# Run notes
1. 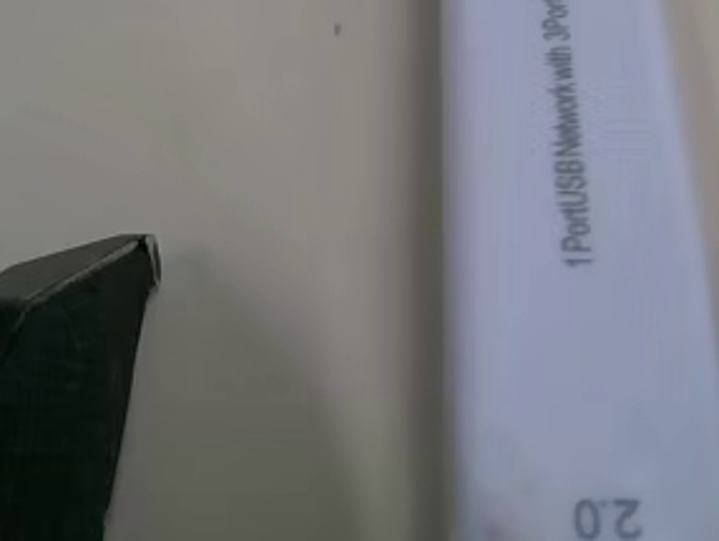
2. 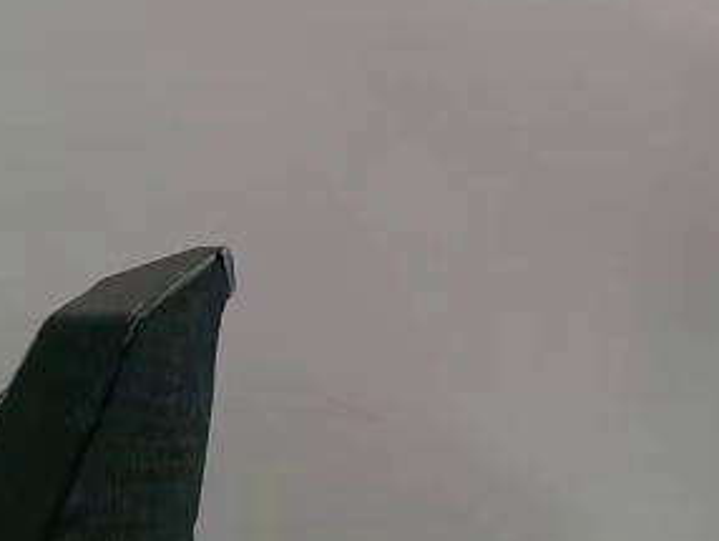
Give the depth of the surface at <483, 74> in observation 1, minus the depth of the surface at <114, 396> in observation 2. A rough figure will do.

28 mm

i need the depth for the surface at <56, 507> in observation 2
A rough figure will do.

~63 mm

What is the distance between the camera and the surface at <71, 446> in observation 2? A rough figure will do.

~66 mm

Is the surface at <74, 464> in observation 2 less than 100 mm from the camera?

yes

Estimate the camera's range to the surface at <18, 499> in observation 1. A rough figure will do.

~73 mm

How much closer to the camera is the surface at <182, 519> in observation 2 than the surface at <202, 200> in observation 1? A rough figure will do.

28 mm

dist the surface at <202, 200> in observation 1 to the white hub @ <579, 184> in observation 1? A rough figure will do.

~45 mm

